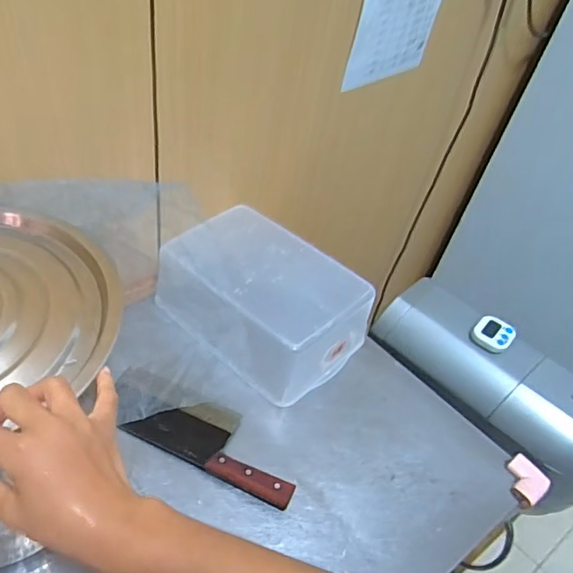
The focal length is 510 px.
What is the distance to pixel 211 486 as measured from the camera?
63.8 centimetres

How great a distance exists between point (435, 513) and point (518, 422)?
11.79 inches

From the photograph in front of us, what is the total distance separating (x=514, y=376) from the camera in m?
0.91

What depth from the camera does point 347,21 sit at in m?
0.84

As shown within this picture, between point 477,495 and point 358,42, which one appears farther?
point 358,42

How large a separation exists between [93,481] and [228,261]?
53.5cm

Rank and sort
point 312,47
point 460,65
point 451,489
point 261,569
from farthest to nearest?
point 460,65, point 312,47, point 451,489, point 261,569

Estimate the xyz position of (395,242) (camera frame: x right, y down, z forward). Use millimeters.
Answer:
(267, -102, 1395)

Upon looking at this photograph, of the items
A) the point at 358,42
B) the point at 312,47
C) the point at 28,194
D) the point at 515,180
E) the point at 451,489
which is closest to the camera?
the point at 28,194

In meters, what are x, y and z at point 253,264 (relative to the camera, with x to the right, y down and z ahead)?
(-0.055, -0.031, 0.792)

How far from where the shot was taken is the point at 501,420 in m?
0.90

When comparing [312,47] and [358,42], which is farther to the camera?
[358,42]

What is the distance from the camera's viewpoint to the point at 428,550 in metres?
0.63

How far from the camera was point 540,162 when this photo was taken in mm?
1713

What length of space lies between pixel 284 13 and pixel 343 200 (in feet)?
1.52

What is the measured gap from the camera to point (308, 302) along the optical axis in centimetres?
74.8

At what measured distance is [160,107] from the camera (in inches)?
26.95

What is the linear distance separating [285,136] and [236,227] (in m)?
0.17

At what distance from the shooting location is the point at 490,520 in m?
0.67

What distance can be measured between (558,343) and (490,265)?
308mm

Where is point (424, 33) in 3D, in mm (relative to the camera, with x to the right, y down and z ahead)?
(226, -428, 986)

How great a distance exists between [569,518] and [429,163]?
1.00 m
